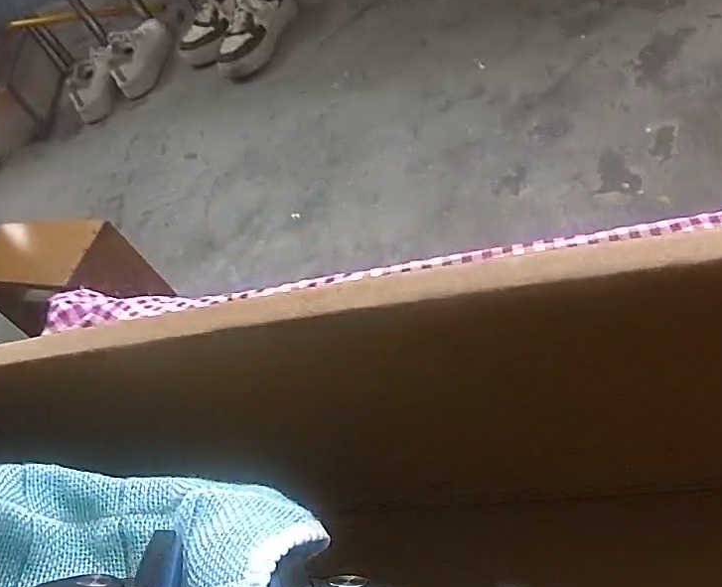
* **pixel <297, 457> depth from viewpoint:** 23 centimeters
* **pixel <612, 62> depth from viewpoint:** 105 centimeters
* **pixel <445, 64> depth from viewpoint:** 119 centimeters
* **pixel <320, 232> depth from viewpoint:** 106 centimeters
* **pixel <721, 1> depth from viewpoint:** 105 centimeters
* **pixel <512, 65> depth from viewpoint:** 113 centimeters
